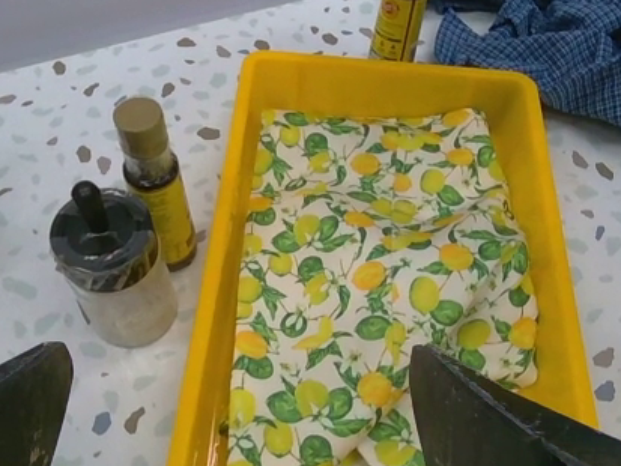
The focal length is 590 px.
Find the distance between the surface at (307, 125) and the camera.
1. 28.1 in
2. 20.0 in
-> 2
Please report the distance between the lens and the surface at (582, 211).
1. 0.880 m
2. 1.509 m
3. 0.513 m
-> 3
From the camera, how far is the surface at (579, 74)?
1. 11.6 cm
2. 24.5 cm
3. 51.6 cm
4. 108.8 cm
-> 3
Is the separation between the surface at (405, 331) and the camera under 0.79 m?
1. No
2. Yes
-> 2
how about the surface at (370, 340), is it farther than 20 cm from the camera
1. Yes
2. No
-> 1
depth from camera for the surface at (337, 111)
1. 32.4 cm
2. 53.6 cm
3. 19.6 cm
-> 2
